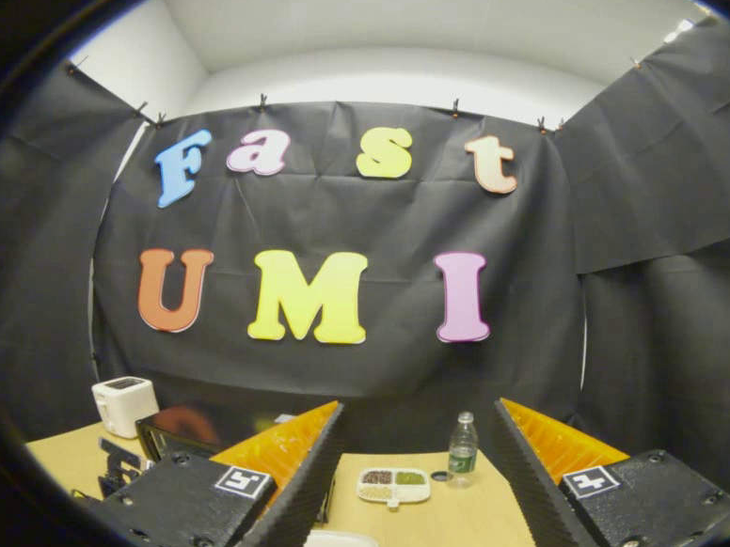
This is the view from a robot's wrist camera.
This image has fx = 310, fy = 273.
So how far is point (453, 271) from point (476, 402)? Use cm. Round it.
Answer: 47 centimeters.
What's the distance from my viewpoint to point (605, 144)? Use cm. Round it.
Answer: 69 centimeters.
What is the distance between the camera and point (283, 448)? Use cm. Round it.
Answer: 10 centimeters.
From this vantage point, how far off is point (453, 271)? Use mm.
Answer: 903 millimeters.
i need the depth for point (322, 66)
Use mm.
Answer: 1455 millimeters.
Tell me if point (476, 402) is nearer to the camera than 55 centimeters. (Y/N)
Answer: N.
